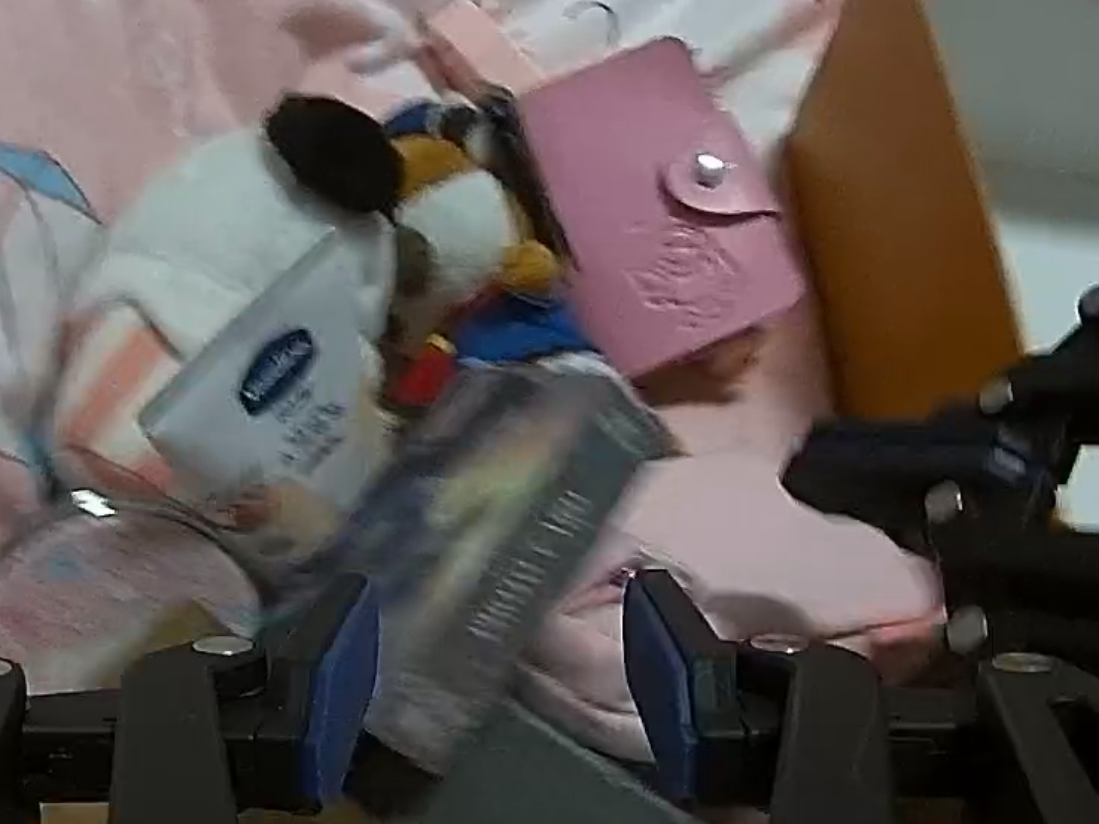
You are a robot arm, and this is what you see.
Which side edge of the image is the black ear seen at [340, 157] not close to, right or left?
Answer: right
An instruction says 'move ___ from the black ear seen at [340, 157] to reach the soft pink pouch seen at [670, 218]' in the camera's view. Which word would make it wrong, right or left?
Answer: left
